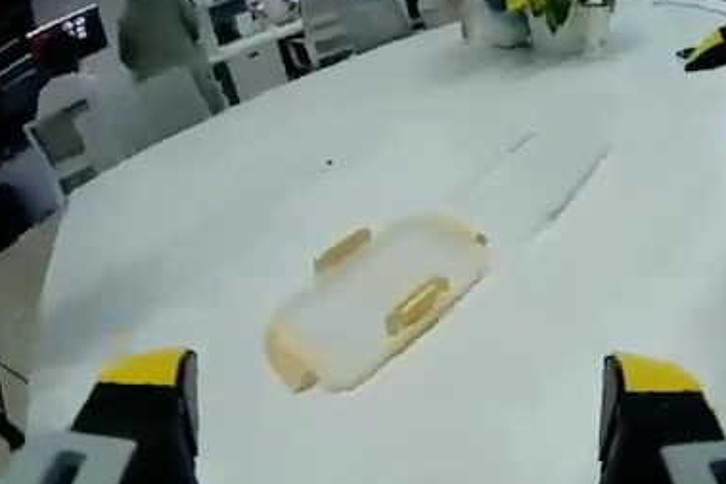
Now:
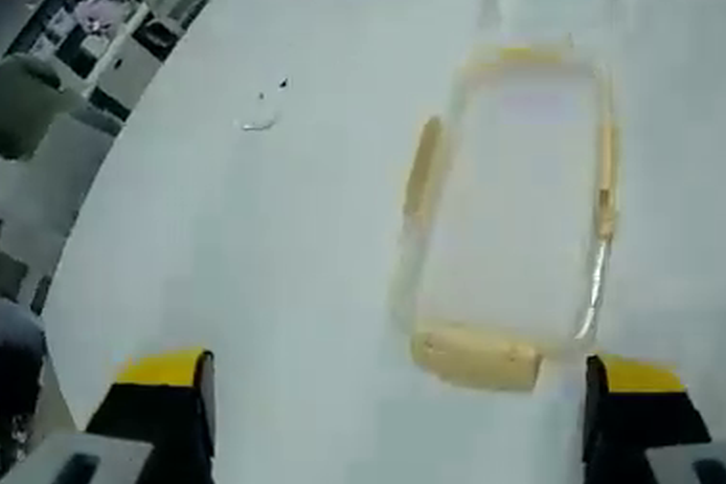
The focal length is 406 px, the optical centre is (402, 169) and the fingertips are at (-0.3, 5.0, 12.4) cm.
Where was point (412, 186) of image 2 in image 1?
[324, 258]
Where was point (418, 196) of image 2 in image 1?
[325, 264]
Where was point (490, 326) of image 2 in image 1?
[311, 350]
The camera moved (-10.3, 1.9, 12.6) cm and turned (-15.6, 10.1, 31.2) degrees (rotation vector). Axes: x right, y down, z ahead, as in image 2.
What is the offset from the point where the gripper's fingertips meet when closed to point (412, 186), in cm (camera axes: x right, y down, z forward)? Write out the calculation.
Same point in image 1: (324, 258)
Lens distortion: small
Corrected for the turn = (324, 258) rotated by (15.6, -10.1, -31.2) degrees = (283, 199)
Disparity in x = 283 - 412 = -129 px
Pixels from centre = 283 - 402 = -119 px
Depth = (focal length * move right - pixels from centre * move ahead) / disparity = (406 * (-10.3) - (-119) * 12.6) / (-129) = (-4181.8 - (-1499.4)) / (-129) = -2682.4 / (-129) = 20.8 cm
Right of the camera = (x - centre x) * depth / focal length = (412 - 402) * 20.8 / 406 = 0.5 cm
Down from the camera = (y - centre y) * depth / focal length = (186 - 169) * 20.8 / 406 = 0.9 cm
From the fingertips = (right, down, depth) - fingertips = (0.5, 0.9, 20.8) - (-0.3, 5.0, 12.4) = (0.8, -4.1, 8.4) cm
Would closing now pinch that exact spot? no
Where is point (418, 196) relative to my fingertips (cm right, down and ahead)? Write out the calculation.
Same point in image 1: (325, 264)
Lens distortion: small
Corrected for the turn = (325, 264) rotated by (15.6, -10.1, -31.2) degrees = (288, 203)
Disparity in x = 288 - 418 = -130 px
Pixels from centre = 288 - 402 = -114 px
Depth = (focal length * move right - pixels from centre * move ahead) / disparity = (406 * (-10.3) - (-114) * 12.6) / (-130) = (-4181.8 - (-1436.4)) / (-130) = -2745.4 / (-130) = 21.1 cm
Right of the camera = (x - centre x) * depth / focal length = (418 - 402) * 21.1 / 406 = 0.8 cm
Down from the camera = (y - centre y) * depth / focal length = (196 - 169) * 21.1 / 406 = 1.4 cm
From the fingertips = (right, down, depth) - fingertips = (0.8, 1.4, 21.1) - (-0.3, 5.0, 12.4) = (1.1, -3.6, 8.7) cm
Would closing now pinch that exact spot? no
